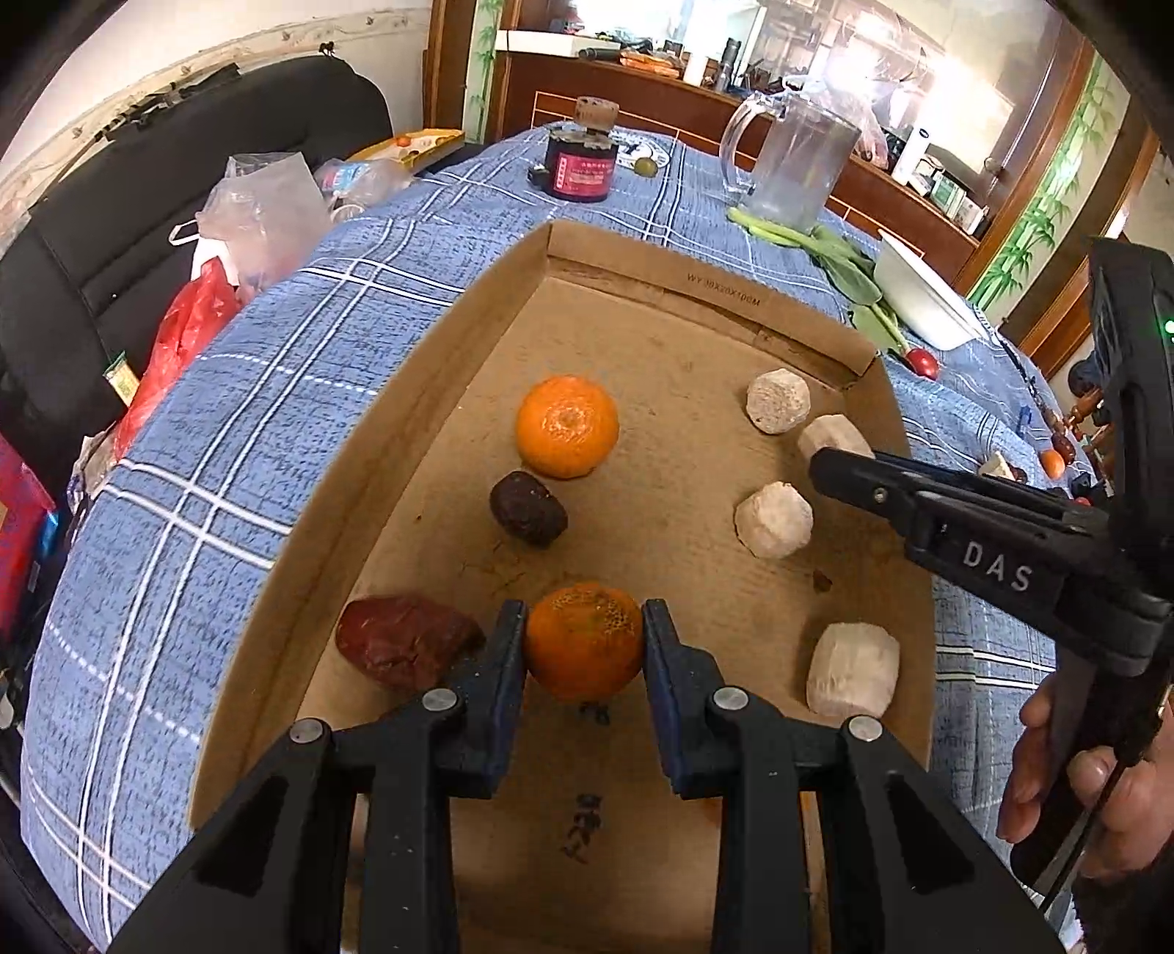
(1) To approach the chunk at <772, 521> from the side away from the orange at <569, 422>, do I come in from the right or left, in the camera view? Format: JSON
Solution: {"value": "right"}
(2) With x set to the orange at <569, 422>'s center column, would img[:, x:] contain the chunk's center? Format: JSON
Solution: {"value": "yes"}
